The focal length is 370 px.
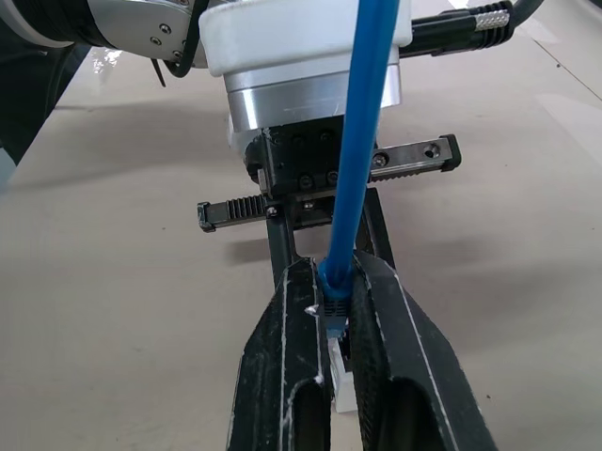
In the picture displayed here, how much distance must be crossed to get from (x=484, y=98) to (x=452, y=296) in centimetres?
17.5

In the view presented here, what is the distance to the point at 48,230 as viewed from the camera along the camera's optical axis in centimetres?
20.6

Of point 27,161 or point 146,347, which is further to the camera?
point 27,161

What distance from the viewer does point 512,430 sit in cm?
12.7

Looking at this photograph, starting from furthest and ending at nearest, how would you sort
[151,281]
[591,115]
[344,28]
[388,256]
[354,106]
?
1. [591,115]
2. [151,281]
3. [388,256]
4. [344,28]
5. [354,106]

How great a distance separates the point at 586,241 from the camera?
178mm

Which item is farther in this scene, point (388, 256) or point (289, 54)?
point (388, 256)

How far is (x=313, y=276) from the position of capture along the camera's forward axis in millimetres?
79

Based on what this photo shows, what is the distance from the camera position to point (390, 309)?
2.68 inches

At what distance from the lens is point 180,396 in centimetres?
14.5

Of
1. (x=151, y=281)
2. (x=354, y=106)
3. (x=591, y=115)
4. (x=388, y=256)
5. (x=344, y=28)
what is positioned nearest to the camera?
(x=354, y=106)

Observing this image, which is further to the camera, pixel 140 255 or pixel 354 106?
pixel 140 255

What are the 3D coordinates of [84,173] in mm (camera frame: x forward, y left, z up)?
(237, 136, 34)

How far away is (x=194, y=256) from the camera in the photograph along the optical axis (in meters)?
0.188

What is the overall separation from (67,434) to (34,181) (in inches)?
6.48

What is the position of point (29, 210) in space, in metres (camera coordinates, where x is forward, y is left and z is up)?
(0.217, 0.157, 0.009)

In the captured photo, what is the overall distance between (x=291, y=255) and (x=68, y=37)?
7.24 inches

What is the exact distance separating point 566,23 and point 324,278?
0.396 m

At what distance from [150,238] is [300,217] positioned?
93 millimetres

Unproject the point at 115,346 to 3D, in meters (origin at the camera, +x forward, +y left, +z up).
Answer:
(0.160, 0.078, -0.052)

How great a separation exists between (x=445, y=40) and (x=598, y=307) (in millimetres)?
132

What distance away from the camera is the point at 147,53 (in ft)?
0.647

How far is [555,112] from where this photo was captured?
0.825ft
